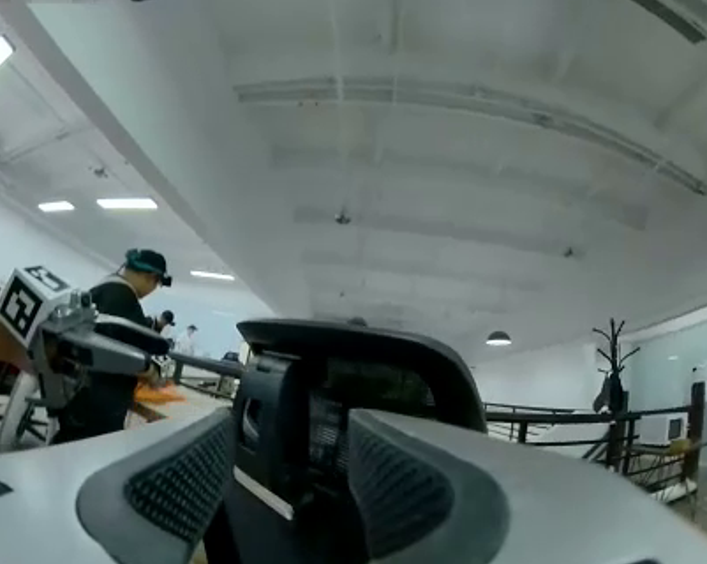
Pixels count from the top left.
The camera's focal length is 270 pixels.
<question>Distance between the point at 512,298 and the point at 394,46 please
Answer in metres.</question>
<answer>5.94 metres</answer>
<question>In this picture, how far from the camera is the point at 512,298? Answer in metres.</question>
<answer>6.21 metres</answer>
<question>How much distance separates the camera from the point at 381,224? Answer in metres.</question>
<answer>4.61 metres</answer>
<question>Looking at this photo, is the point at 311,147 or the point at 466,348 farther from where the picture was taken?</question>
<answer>the point at 466,348</answer>
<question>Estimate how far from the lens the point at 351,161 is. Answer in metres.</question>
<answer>3.37 metres</answer>
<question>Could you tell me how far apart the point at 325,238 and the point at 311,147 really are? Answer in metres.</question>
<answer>2.17 metres</answer>
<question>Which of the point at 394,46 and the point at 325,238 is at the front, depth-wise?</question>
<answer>the point at 394,46</answer>
